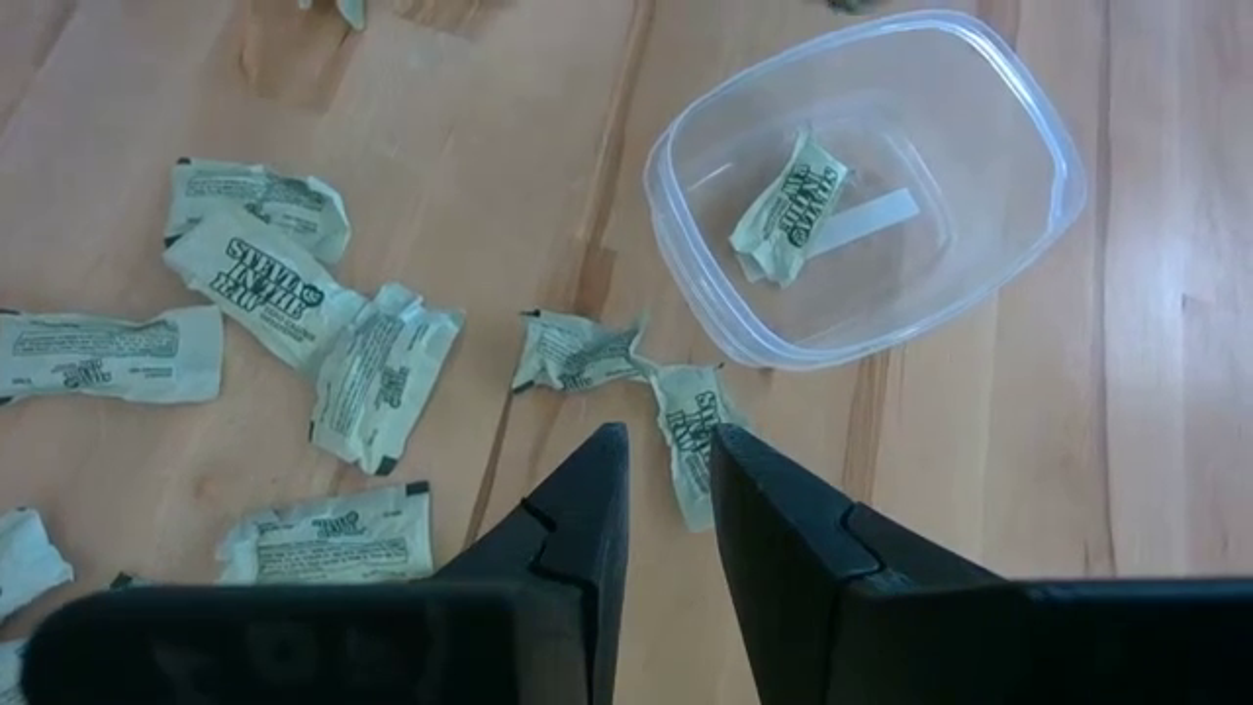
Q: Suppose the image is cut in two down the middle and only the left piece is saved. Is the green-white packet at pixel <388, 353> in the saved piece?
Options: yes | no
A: yes
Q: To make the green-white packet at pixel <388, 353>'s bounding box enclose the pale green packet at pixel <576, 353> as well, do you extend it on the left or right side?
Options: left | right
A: right
